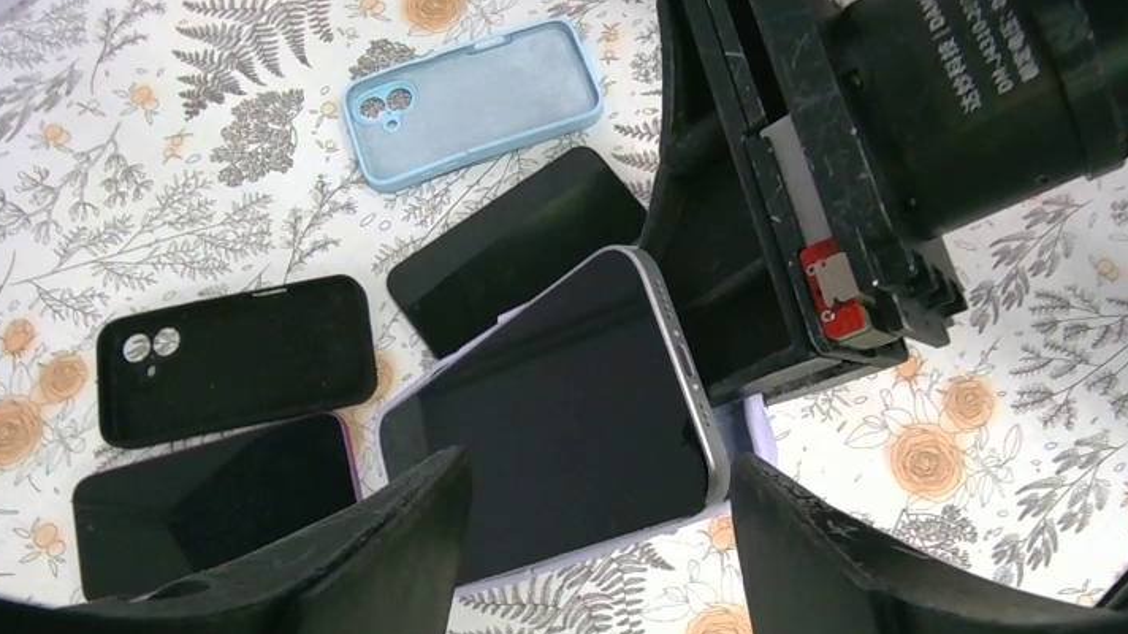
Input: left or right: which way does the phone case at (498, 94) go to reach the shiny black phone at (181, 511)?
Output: left
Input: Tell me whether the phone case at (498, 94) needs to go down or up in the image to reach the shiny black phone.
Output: down
